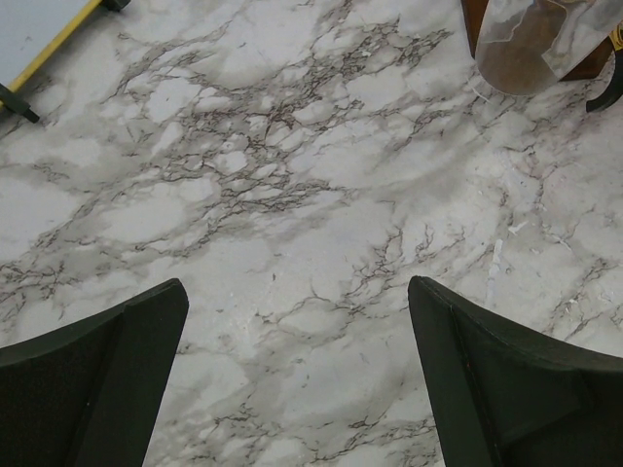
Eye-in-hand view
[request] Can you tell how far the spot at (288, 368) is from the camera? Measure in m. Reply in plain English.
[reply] Approximately 0.321 meters.
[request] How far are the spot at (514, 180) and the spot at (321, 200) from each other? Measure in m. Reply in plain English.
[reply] About 0.178 meters.
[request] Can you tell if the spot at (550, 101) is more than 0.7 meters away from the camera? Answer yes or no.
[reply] No.
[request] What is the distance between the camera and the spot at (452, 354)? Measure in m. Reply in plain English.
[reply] It's roughly 0.106 meters from the lens.
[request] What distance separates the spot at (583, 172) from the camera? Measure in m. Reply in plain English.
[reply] Around 0.347 meters.
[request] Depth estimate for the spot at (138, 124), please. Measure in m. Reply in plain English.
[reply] Looks like 0.376 meters.
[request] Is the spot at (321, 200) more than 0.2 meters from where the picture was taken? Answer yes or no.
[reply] Yes.
